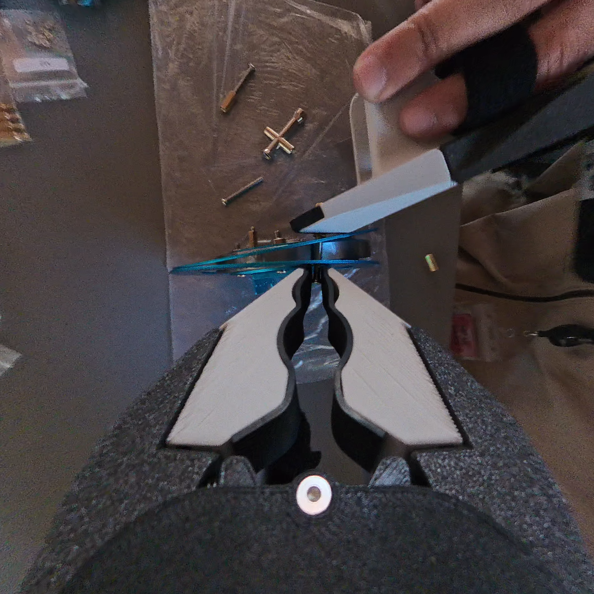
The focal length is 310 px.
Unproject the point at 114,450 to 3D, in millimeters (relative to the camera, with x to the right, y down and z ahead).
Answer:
(-36, 31, 65)

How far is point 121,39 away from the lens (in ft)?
0.760

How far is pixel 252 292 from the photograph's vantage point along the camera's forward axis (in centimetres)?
24.5

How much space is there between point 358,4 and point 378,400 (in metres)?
0.325

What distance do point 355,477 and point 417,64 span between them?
281 mm

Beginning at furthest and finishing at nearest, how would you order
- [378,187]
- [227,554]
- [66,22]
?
[66,22] > [378,187] > [227,554]

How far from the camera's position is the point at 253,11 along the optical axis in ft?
0.793

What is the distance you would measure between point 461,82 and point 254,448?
0.445 feet

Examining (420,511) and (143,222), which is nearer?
(420,511)

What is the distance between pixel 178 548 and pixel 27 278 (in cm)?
25.2

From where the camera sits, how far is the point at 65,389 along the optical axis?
23.2 cm

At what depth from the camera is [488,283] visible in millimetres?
361

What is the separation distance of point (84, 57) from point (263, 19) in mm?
134

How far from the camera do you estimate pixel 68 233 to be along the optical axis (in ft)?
0.756

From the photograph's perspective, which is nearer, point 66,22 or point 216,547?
point 216,547

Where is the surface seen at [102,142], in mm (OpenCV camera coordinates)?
(-138, -111, 232)

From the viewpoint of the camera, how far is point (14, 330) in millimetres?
227

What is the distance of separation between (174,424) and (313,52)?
0.958 ft

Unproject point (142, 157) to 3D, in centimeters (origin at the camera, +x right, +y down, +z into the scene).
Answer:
(-11.2, -10.2, 23.5)

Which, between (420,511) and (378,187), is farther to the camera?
(378,187)

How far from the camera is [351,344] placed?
0.089m

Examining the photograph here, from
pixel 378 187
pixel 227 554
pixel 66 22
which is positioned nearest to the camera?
pixel 227 554

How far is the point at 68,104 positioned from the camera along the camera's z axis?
229 millimetres
